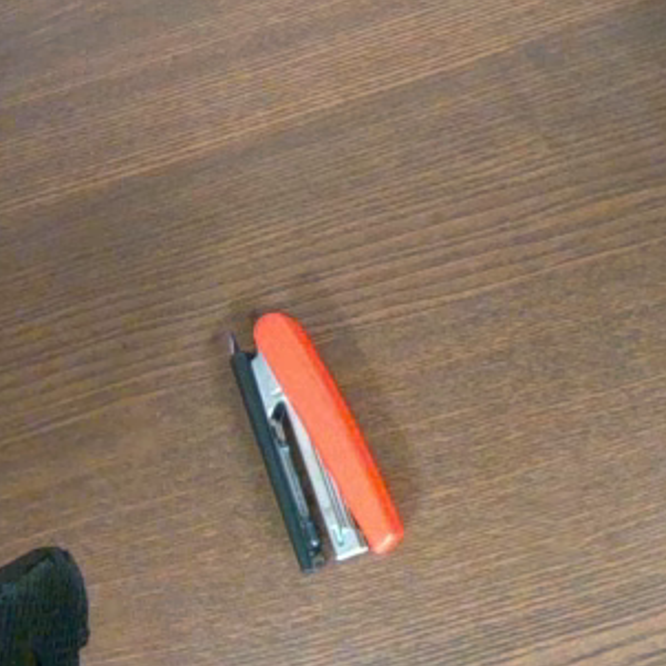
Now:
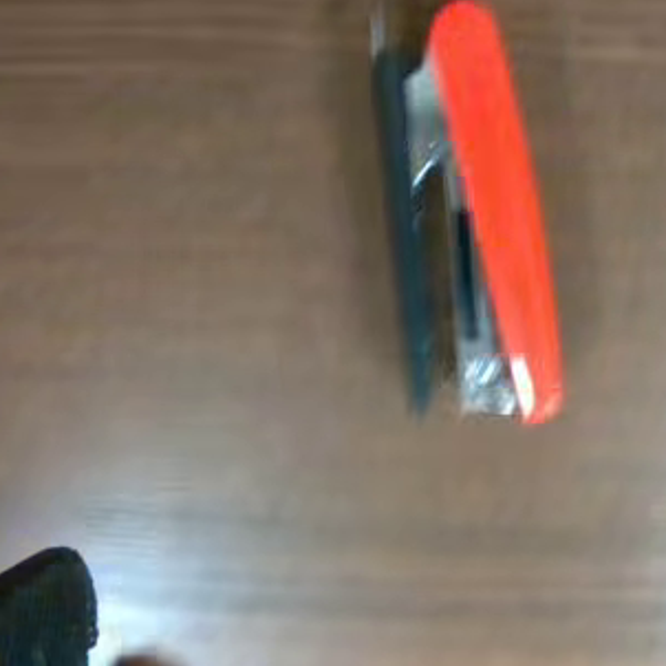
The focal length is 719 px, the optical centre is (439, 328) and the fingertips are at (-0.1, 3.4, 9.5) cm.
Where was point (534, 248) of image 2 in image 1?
[350, 434]
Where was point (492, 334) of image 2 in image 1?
[337, 498]
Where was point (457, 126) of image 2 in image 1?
[277, 376]
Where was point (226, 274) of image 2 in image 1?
[178, 516]
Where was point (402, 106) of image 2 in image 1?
[253, 378]
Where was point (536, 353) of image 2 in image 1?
[368, 501]
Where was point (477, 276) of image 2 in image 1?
[318, 464]
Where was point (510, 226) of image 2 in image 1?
[327, 424]
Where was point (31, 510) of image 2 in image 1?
out of view
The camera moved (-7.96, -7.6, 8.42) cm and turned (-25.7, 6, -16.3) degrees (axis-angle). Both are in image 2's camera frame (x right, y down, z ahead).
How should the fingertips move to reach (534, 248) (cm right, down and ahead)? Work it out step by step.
Same point in image 1: (350, 434)
Lens distortion: small
Corrected for the turn = (350, 434) rotated by (25.7, -6, 16.3) degrees = (286, 63)
Parallax in x = 286 − 534 = -248 px
Pixels from centre = 286 − 439 = -153 px
Depth = (focal length × move right − pixels from centre × move ahead) ÷ parallax = (719 × (-7.96) − (-153) × 8.42) ÷ (-248) = (-5723.24 − (-1288.26)) ÷ (-248) = -4434.98 ÷ (-248) = 17.9 cm
Right of the camera = (x − centre x) × depth ÷ focal length = (534 − 439) × 17.9 ÷ 719 = 2.4 cm
Down from the camera = (y − centre y) × depth ÷ focal length = (248 − 328) × 17.9 ÷ 719 = -2.0 cm
From the fingertips = (right, down, depth) − fingertips = (2.4, -2.0, 17.9) − (-0.1, 3.4, 9.5) = (2.5, -5.4, 8.4) cm
Between the fingers? no
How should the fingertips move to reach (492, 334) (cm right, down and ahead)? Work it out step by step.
Same point in image 1: (337, 498)
Lens distortion: small
Corrected for the turn = (337, 498) rotated by (25.7, -6, 16.3) degrees = (260, 126)
Parallax in x = 260 − 492 = -232 px
Pixels from centre = 260 − 439 = -179 px
Depth = (focal length × move right − pixels from centre × move ahead) ÷ parallax = (719 × (-7.96) − (-179) × 8.42) ÷ (-232) = (-5723.24 − (-1507.18)) ÷ (-232) = -4216.06 ÷ (-232) = 18.2 cm
Right of the camera = (x − centre x) × depth ÷ focal length = (492 − 439) × 18.2 ÷ 719 = 1.3 cm
Down from the camera = (y − centre y) × depth ÷ focal length = (334 − 328) × 18.2 ÷ 719 = 0.2 cm
From the fingertips = (right, down, depth) − fingertips = (1.3, 0.2, 18.2) − (-0.1, 3.4, 9.5) = (1.4, -3.2, 8.7) cm
Between the fingers? no
